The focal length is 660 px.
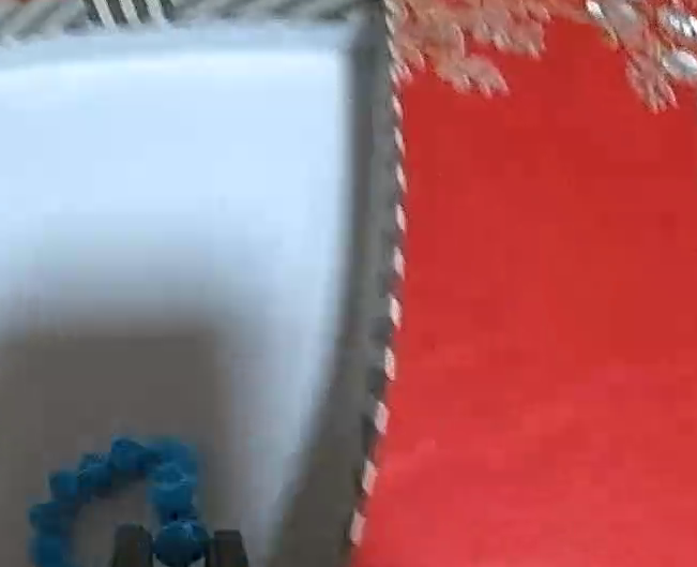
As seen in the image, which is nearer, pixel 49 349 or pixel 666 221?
pixel 49 349

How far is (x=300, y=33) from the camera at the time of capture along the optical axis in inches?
9.19

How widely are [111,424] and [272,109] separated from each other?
0.122m

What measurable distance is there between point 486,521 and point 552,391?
0.041 meters

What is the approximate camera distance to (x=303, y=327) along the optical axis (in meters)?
0.182

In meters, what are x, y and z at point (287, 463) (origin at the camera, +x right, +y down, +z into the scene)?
(-0.015, 0.045, 0.162)

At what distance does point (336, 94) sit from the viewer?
0.229m

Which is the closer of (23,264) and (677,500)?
(677,500)

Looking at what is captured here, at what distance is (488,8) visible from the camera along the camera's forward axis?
26.2cm

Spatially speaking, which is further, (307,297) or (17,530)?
(307,297)

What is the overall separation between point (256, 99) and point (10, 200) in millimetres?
95

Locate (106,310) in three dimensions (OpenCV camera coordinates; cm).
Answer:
(-7.1, 0.7, 18.5)

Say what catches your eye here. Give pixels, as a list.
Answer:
- blue bead bracelet (107,480)

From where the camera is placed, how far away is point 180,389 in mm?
172

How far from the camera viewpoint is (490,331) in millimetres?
184

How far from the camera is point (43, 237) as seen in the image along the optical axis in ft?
0.657

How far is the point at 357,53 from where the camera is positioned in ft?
0.771

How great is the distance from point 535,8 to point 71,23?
19.3 centimetres
